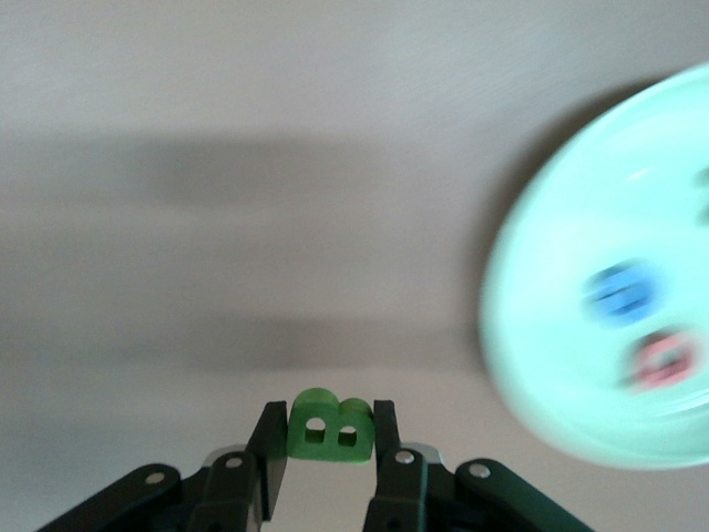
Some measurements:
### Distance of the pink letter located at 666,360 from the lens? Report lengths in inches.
9 in

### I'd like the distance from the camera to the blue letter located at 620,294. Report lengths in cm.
22 cm

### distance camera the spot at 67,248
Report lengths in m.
0.22 m

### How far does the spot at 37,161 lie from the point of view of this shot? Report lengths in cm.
20 cm

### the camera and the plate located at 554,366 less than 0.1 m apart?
No

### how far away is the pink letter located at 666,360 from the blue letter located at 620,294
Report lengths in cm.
5 cm

